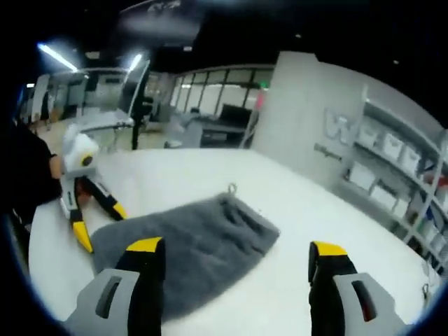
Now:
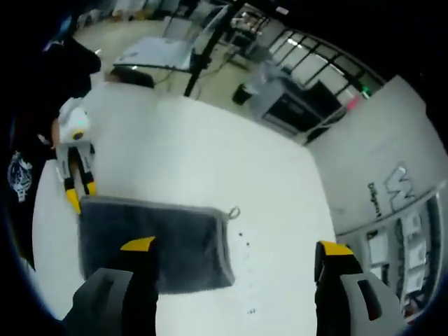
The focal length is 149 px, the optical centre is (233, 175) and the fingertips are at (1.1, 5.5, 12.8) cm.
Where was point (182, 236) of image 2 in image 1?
[207, 220]
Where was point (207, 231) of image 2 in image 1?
[224, 207]
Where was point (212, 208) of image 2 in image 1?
[214, 194]
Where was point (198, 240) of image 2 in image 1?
[222, 216]
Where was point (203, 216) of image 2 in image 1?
[212, 201]
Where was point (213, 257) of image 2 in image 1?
[246, 220]
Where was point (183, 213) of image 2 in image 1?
[194, 205]
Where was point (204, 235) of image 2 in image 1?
[224, 211]
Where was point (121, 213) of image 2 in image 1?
[137, 225]
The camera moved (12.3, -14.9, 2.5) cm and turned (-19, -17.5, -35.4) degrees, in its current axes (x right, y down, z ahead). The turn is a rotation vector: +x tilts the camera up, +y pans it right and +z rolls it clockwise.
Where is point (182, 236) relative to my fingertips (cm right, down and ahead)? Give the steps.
In image 1: (207, 220)
Lens distortion: too large to triangulate
Estimated depth ≈ 27.4 cm
Right of the camera ≈ -10.5 cm
Down from the camera ≈ 12.6 cm
Offset = (right, down, depth) - fingertips = (-10.5, 12.6, 27.4) - (1.1, 5.5, 12.8) = (-11.6, 7.1, 14.6) cm
Between the fingers? no
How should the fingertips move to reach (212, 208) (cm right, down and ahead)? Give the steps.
In image 1: (214, 194)
Lens distortion: small
Corrected for the turn = (214, 194) rotated by (19, 17.5, 35.4) degrees = (265, 146)
Shift in y = 146 - 208 = -62 px
Pixels from centre = 146 - 175 = -29 px
Depth = (focal length · move down - pixels from centre · move ahead) / shift = (149 · (-14.9) - (-29) · 2.5) / (-62) = (-2220.1 - (-72.5)) / (-62) = -2147.6 / (-62) = 34.6 cm
Right of the camera ≈ -5.0 cm
Down from the camera ≈ 7.9 cm
Offset = (right, down, depth) - fingertips = (-5.0, 7.9, 34.6) - (1.1, 5.5, 12.8) = (-6.1, 2.4, 21.8) cm
Between the fingers? no
